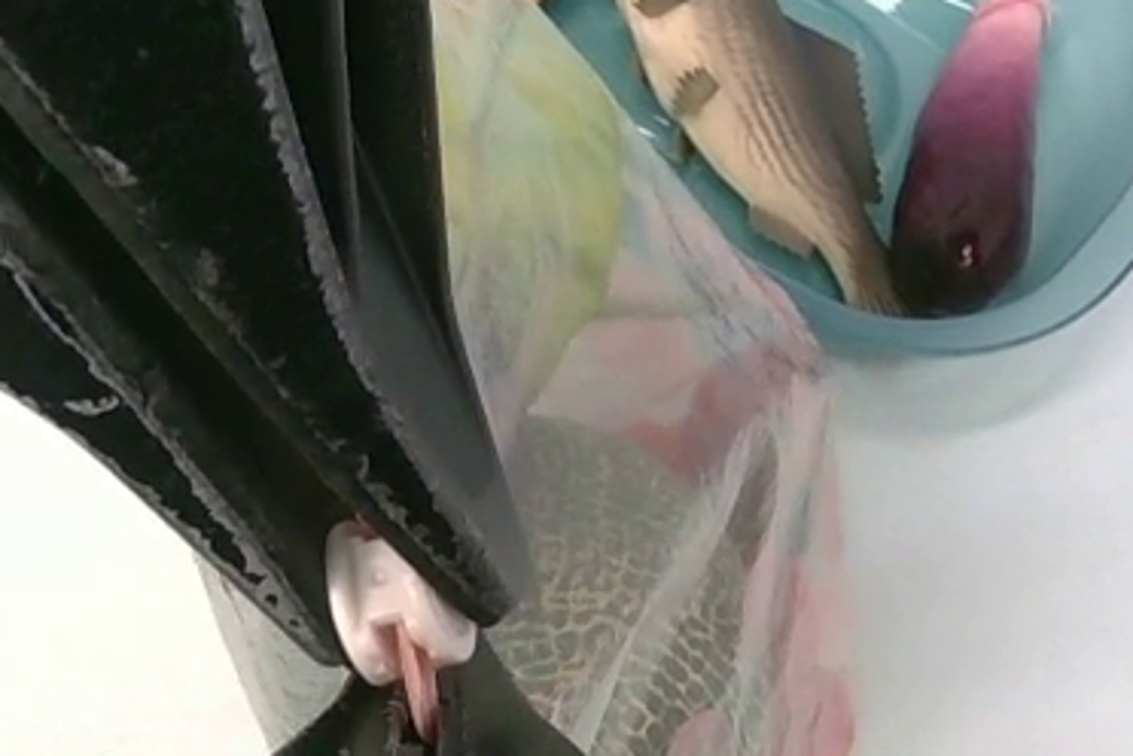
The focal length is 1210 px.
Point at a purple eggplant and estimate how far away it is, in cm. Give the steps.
Pixel: (960, 230)
Endpoints: (919, 124), (1034, 134)
Size in pixels = √((1034 - 919)² + (134 - 124)²) = 115 px
Actual size ≈ 3.9 cm
Distance = focal length · actual size / size in pixels = 1210 · 3.9 / 115 = 41.0 cm
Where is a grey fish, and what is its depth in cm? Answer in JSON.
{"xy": [765, 96], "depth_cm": 42.7}
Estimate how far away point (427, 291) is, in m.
0.115
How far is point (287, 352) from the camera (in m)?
0.092
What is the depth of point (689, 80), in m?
0.425
